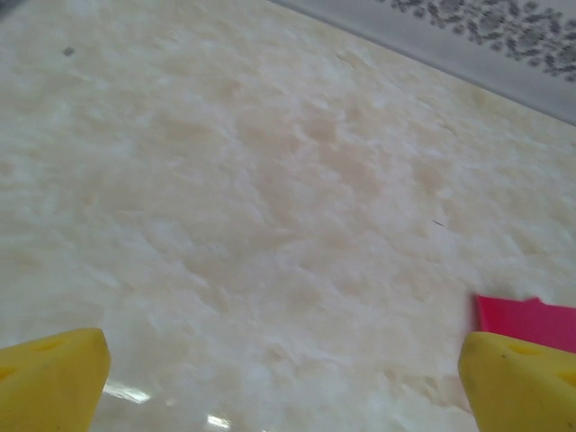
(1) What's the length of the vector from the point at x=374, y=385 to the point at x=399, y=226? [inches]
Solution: 6.0 inches.
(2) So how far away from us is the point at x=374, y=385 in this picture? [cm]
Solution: 27.6 centimeters.
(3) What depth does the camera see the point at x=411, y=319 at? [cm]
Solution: 31.0 centimeters.
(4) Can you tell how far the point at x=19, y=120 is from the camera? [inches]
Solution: 12.4 inches.
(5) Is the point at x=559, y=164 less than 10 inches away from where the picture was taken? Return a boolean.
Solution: False
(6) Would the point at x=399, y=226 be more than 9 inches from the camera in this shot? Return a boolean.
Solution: True
